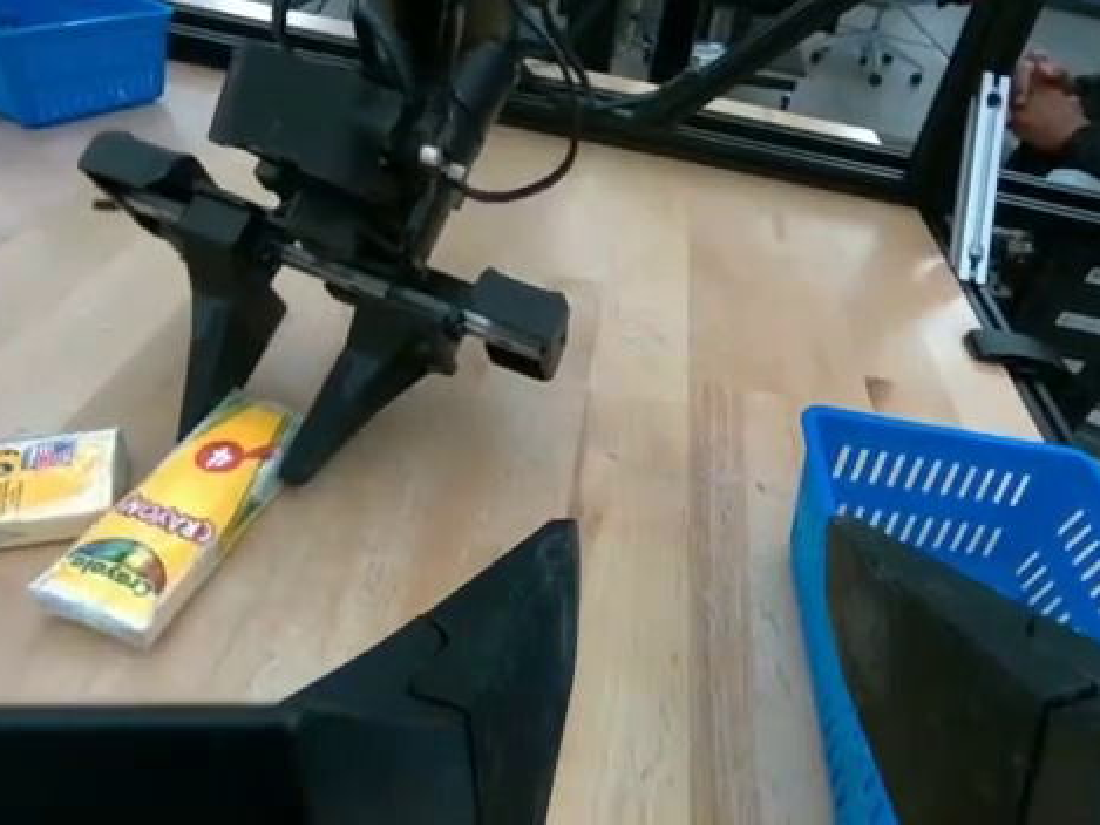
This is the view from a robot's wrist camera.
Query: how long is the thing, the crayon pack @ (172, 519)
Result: Roughly 8.6cm at its longest.
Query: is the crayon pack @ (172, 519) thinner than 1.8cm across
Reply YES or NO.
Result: NO
